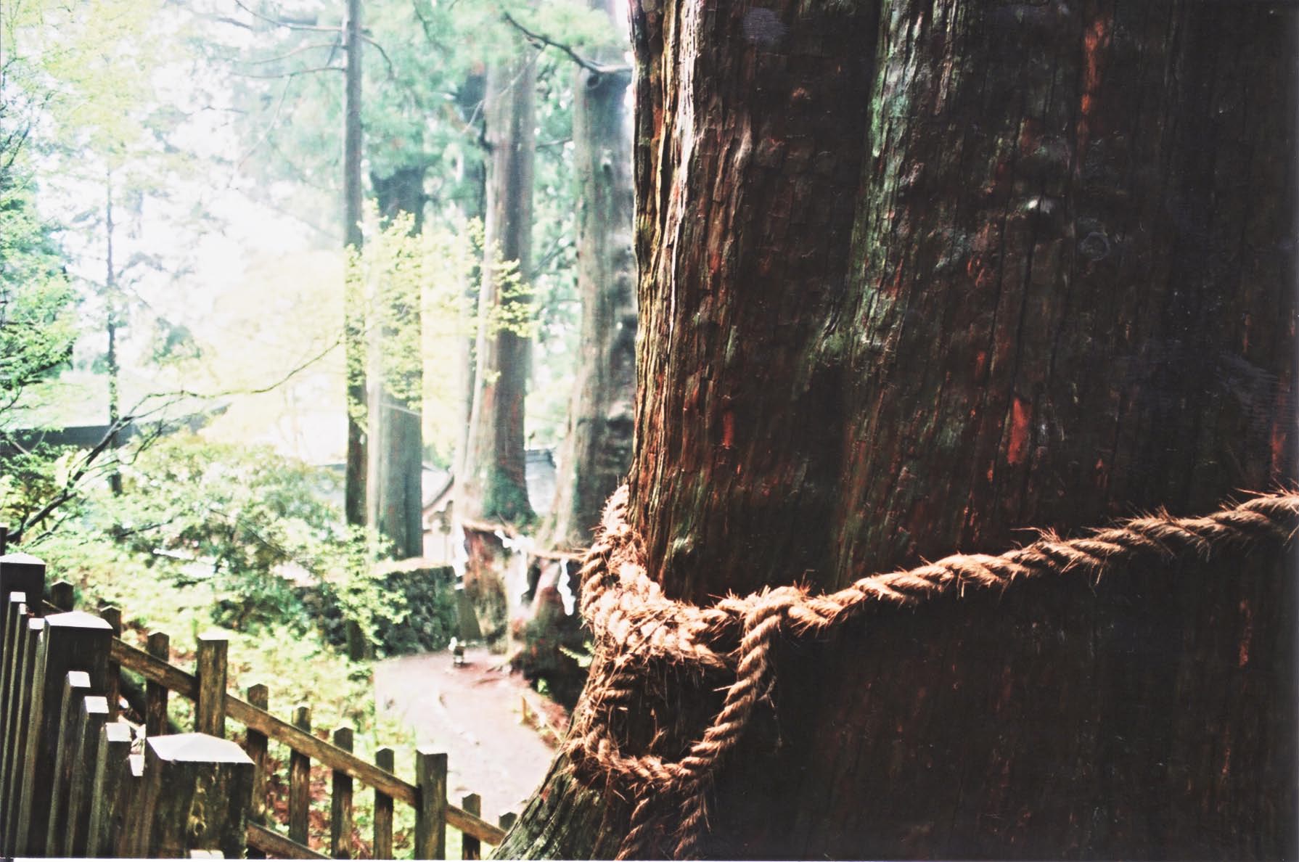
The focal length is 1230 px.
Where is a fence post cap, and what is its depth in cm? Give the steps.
Location: (197, 749)
Opposite edges: (147, 743), (251, 758)
Size in the image = √((251 − 147)² + (758 − 743)²) = 105 px
Physical size ≈ 16.9 cm
Distance from the camera = focal length × physical size ÷ size in the image = 1230 × 16.9 ÷ 105 = 198.0 cm
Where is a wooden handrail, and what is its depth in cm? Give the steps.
Location: (297, 739)
Opposite edges: (113, 649), (503, 836)
Size in the image = √((503 − 113)² + (836 − 649)²) = 433 px
Physical size ≈ 106.6 cm
Distance from the camera = focal length × physical size ÷ size in the image = 1230 × 106.6 ÷ 433 = 302.8 cm
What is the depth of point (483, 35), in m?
4.317
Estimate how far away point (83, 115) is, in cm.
303.0
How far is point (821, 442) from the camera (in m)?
2.114
